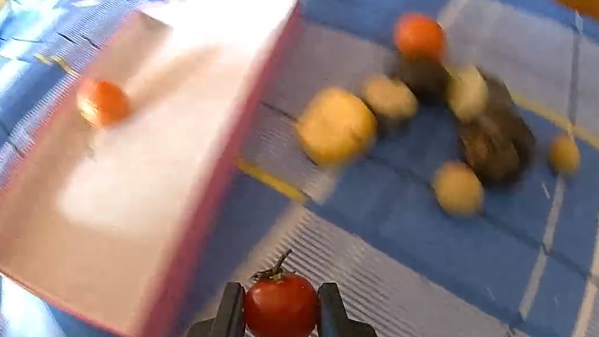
### Should the robot plan a narrower path for the red tomato at (282, 301) than for the yellow fruit at (337, 127)?
Options: yes | no
yes

### Suppose a drawer is sized exactly for the yellow fruit at (337, 127). Could the red tomato at (282, 301) go in it?
Options: yes | no
yes

### If the orange at (417, 33) is dragged toward the red tomato at (282, 301), which side of the orange at (417, 33) leads, left or right?
Options: right | left
left

### When the orange at (417, 33) and the red tomato at (282, 301) are slid together sideways, which edge of the orange at (417, 33) makes contact, left or right?
Options: right | left
left

